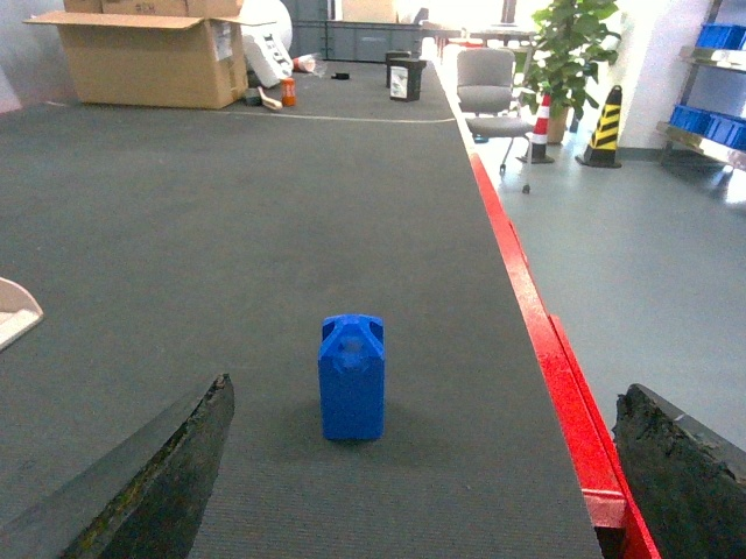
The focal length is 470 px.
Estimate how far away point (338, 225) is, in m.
0.71
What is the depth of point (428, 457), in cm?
33.8
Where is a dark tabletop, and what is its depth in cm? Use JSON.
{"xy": [234, 233], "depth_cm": 67.6}
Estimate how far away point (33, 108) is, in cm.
138.4
